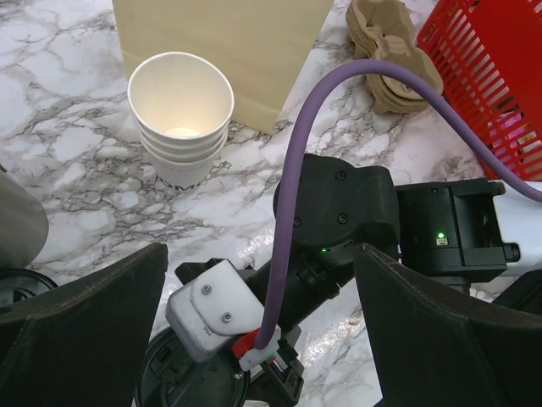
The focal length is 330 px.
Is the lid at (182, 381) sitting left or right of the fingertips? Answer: left
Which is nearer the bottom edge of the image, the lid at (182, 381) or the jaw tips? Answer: the lid at (182, 381)
